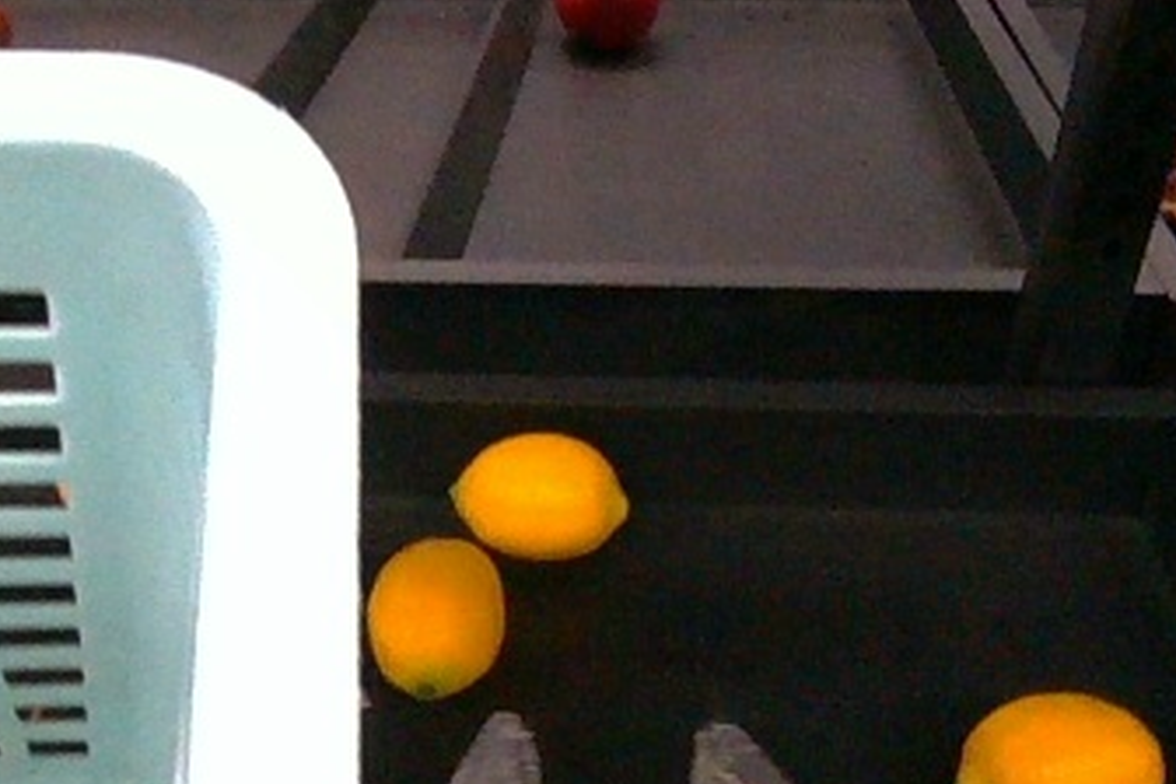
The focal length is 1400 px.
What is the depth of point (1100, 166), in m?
0.706
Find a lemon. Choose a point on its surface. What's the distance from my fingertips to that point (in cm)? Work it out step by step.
Where the fingertips would meet: pixel (601, 771), depth ≈ 10.0 cm
Lemon: pixel (1062, 771), depth ≈ 58.2 cm
Forward = object depth - fingertip depth = 58.2 - 10.0 = 48.2 cm
Right of the fingertips ≈ 23.1 cm
Down from the fingertips ≈ 10.9 cm
Straight-line distance = √(forward² + right² + down²) = √(48.2² + 23.1² + 10.9²) = 54.5 cm
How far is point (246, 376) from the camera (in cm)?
17.3
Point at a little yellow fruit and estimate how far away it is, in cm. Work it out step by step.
Pixel: (439, 596)
Edge pixels: (435, 540), (435, 698)
Size in the image = 698 - 540 = 158 px
Physical size ≈ 7.9 cm
Distance = focal length × physical size / size in the image = 1400 × 7.9 / 158 = 70.0 cm
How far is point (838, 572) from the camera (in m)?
0.738
